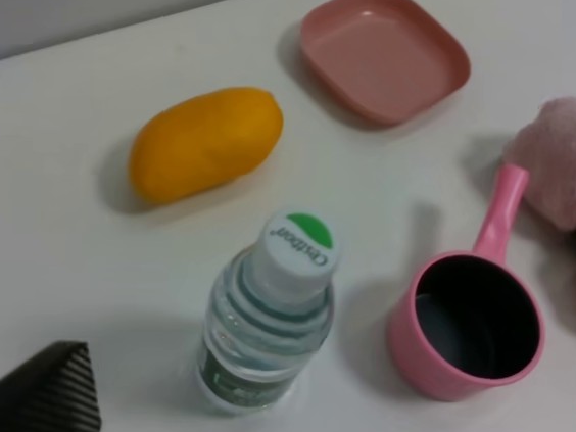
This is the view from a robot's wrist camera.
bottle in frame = Yes
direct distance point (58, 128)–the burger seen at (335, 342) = Not in this picture
